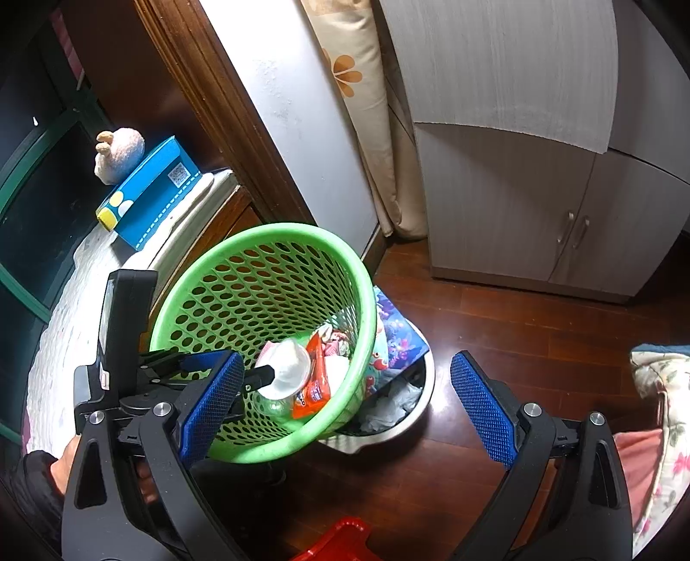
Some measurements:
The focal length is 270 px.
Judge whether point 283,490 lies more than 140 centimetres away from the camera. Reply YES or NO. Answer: NO
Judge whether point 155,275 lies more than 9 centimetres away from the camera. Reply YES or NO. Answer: YES
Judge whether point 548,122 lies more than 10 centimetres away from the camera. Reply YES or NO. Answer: YES
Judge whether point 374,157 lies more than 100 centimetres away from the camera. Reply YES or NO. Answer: NO
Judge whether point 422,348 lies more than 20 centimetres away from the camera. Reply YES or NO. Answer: YES
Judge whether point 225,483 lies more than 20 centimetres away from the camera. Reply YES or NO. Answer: YES
